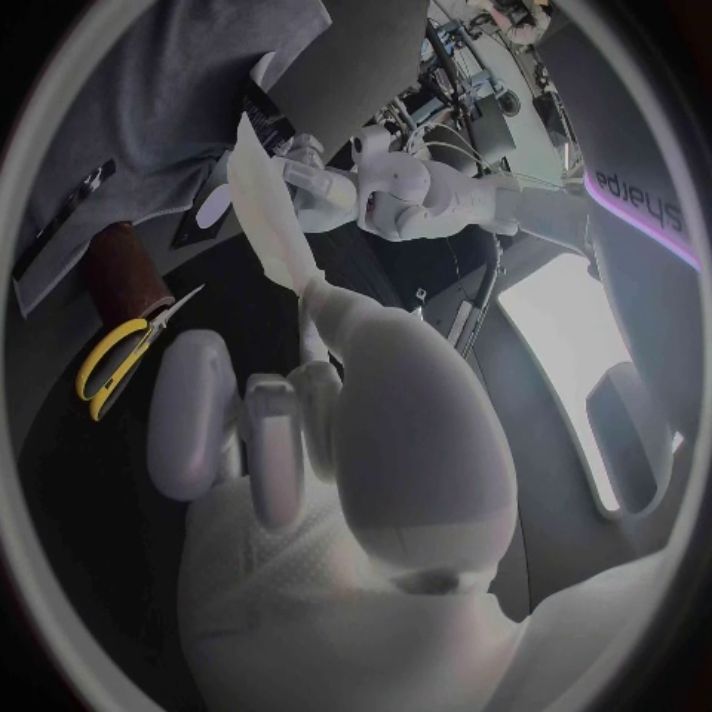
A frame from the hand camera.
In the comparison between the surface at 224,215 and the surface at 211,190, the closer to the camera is the surface at 211,190.
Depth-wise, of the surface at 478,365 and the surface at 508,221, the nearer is the surface at 508,221.
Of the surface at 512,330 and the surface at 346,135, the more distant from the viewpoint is the surface at 512,330.
